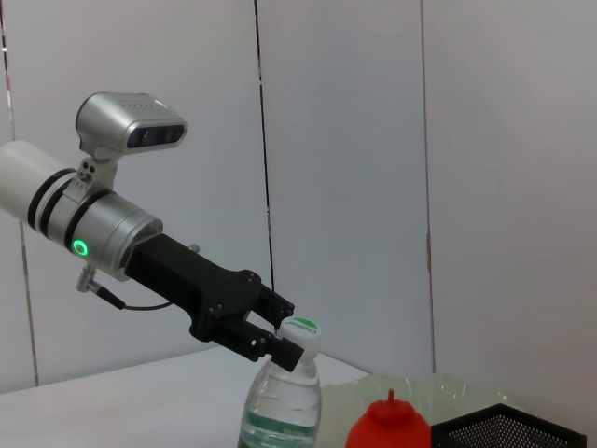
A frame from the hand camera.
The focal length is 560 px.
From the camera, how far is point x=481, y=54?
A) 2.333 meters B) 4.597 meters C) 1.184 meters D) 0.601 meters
D)
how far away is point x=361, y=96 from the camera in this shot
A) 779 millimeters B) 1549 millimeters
A)
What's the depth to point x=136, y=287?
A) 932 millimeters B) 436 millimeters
A)
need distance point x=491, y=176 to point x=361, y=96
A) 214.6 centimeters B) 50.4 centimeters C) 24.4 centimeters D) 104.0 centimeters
C)
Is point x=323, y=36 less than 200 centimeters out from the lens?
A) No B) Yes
B)
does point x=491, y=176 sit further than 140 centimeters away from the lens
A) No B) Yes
A)
